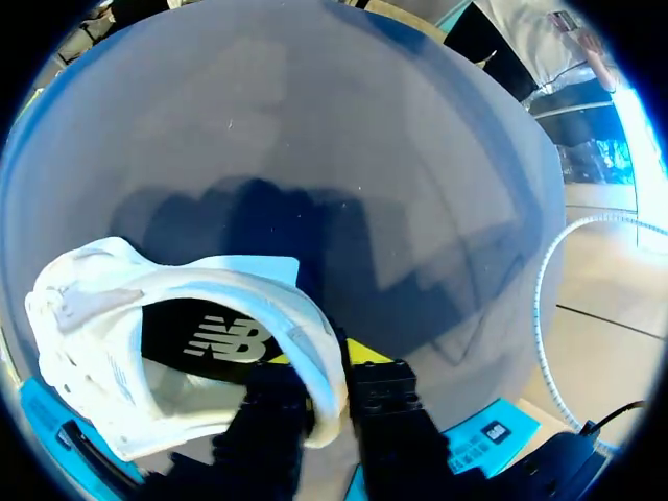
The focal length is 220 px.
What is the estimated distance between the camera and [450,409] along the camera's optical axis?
0.819 ft

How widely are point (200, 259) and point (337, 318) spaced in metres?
0.120

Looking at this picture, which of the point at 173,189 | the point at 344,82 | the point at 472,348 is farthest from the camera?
the point at 472,348

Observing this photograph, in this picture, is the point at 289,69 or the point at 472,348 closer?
the point at 289,69

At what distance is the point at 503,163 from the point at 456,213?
0.146 metres

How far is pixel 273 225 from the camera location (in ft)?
0.522

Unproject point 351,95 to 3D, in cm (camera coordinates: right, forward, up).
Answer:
(1.7, 16.2, 14.5)

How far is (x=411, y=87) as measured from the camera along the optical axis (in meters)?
0.176

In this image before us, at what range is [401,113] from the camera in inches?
6.93

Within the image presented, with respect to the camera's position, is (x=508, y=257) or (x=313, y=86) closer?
(x=313, y=86)

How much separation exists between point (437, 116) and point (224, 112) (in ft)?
0.700

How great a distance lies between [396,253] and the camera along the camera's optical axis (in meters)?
0.188

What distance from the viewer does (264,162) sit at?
152mm

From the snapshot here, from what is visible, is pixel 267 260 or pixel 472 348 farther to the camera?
pixel 472 348

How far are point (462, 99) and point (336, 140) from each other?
0.666ft

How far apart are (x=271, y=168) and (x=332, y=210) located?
0.057 m

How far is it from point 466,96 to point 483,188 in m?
0.134

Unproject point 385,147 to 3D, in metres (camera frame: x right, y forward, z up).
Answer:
(0.048, 0.175, 0.096)

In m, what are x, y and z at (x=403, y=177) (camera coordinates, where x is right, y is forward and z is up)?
(0.064, 0.183, 0.070)

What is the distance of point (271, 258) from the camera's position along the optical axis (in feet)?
0.524

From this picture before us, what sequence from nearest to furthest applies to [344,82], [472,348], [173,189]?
[173,189], [344,82], [472,348]

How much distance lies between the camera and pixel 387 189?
18.0 cm

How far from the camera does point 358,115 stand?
16.6cm
